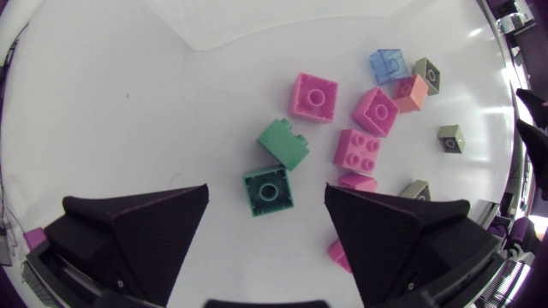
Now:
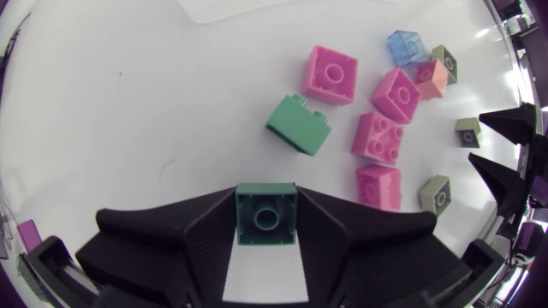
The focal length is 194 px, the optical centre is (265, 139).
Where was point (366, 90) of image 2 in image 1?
[348, 106]
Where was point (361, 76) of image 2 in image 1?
[344, 94]
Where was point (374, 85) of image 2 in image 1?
[356, 102]
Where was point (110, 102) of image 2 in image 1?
[118, 122]
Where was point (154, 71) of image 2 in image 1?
[158, 95]
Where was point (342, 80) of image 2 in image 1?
[323, 103]
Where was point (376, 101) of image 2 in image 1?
[355, 118]
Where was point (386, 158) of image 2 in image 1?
[363, 169]
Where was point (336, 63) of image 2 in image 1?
[318, 88]
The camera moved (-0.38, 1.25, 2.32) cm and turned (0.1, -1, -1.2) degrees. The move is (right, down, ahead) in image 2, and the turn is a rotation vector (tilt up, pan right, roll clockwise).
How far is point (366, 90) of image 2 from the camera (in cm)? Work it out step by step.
Same point in image 1: (348, 106)
Lens distortion: too large to triangulate
Depth by eye ≈ 13.6 cm
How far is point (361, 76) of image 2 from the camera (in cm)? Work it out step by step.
Same point in image 1: (344, 94)
Lens distortion: too large to triangulate
Depth by eye ≈ 13.6 cm
